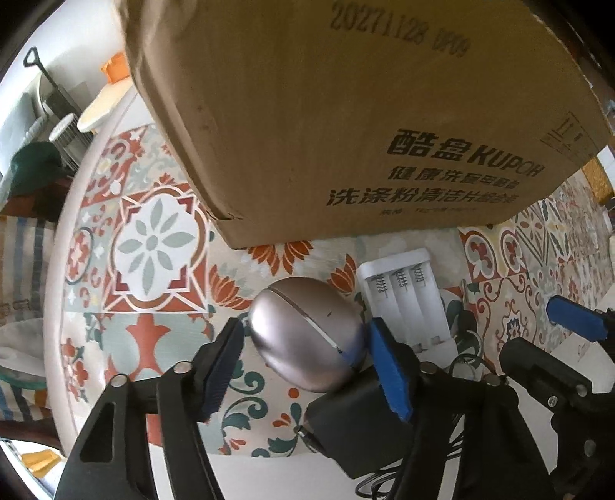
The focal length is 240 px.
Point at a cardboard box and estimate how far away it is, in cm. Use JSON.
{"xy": [346, 115], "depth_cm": 5.1}
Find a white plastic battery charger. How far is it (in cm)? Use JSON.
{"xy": [407, 304], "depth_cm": 12.9}
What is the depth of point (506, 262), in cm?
15.2
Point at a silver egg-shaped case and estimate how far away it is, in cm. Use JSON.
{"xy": [307, 338], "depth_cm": 10.1}
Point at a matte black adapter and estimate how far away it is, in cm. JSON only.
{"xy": [346, 419], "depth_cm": 8.9}
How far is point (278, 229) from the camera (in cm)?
11.8
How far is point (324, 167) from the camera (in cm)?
7.3
